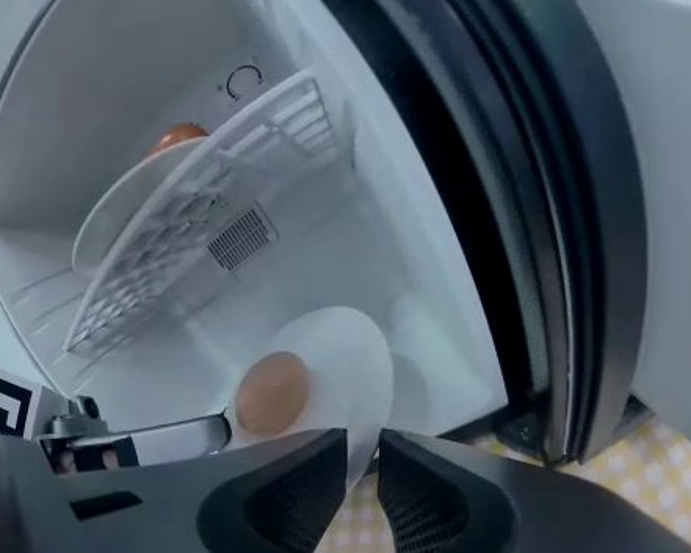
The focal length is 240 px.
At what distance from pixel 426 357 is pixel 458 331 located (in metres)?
0.060

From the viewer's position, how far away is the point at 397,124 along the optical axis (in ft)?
0.278

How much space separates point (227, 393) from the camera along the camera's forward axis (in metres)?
0.342

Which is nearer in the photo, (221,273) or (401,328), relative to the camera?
(401,328)

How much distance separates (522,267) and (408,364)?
0.146 metres

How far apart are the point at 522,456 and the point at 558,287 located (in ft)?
0.483

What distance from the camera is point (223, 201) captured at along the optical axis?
22.1cm

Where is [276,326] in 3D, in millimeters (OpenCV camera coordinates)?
(-105, 74, 347)

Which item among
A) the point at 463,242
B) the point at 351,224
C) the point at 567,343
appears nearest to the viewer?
the point at 567,343

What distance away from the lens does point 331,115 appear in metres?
0.150

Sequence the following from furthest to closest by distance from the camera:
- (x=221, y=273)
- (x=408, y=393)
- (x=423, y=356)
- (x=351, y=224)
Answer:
(x=221, y=273)
(x=351, y=224)
(x=423, y=356)
(x=408, y=393)

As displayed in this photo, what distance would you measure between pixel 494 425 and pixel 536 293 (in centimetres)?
12.0

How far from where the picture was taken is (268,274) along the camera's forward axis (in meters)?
0.328

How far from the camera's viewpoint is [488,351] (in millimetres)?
110

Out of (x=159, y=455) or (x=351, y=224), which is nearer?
(x=159, y=455)

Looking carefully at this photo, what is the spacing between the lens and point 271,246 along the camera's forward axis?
31.7 centimetres

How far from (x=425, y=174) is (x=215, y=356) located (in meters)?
0.418

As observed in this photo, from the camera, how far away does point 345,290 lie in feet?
1.063

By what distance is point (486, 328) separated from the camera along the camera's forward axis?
105 mm

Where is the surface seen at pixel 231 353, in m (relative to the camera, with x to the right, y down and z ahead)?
(-0.195, 0.124, 0.368)

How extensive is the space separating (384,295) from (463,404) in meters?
0.200

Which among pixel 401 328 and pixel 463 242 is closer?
pixel 463 242

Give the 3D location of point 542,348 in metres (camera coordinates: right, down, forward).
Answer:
(0.081, 0.027, 0.076)
